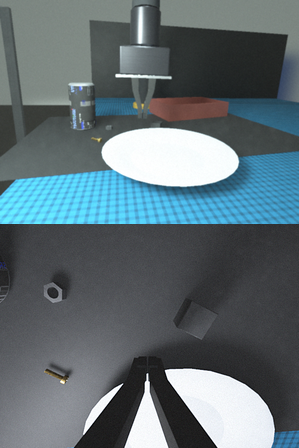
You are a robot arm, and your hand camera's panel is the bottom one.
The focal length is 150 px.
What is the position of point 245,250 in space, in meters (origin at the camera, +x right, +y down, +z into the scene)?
(0.083, -0.074, 0.128)

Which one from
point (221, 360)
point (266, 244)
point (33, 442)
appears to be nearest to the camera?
point (266, 244)

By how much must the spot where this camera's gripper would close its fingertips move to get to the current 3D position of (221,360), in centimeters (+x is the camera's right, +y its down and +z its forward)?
(8.2, 0.5, 4.8)

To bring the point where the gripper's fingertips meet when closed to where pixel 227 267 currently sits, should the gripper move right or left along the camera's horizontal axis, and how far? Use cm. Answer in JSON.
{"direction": "right", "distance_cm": 7.2}

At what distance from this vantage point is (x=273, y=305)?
14.4 cm

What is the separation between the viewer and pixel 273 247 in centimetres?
12.7

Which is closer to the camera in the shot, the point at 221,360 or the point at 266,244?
the point at 266,244

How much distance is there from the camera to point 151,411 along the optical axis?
0.614 feet

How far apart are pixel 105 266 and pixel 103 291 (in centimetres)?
2.3

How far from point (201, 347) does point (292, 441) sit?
209 millimetres

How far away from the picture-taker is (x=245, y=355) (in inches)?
6.41

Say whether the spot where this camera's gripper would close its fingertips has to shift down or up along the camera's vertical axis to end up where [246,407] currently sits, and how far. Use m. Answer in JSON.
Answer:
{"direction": "down", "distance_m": 0.061}

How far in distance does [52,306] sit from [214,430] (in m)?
0.24

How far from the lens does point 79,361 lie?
0.17 m

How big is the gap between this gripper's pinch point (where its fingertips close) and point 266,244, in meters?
0.14

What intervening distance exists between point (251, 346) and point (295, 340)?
0.147 ft

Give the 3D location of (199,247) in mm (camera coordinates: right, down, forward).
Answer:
(43, -77, 127)

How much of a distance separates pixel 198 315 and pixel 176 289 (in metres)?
0.04

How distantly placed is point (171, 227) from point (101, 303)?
9.1 centimetres

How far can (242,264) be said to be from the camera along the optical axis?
13.1cm

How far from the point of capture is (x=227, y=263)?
131 mm

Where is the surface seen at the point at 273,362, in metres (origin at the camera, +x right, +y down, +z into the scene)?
(0.140, 0.030, 0.166)

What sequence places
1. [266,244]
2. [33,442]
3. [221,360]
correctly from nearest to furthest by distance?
[266,244] < [221,360] < [33,442]

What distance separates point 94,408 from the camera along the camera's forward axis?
0.529 feet

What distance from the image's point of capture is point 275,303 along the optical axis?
143 mm
